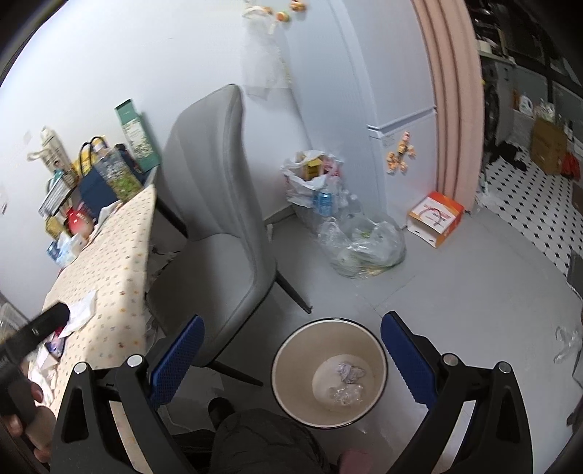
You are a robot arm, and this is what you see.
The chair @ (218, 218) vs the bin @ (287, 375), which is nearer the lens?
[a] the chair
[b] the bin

b

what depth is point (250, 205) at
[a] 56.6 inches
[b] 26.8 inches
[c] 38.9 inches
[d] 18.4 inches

d

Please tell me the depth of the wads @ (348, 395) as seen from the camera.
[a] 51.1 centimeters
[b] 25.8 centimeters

a

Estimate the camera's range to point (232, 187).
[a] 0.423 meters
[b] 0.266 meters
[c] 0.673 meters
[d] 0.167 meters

a

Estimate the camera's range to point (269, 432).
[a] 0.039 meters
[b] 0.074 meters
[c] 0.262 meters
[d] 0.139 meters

c

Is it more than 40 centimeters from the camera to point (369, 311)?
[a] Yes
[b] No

a

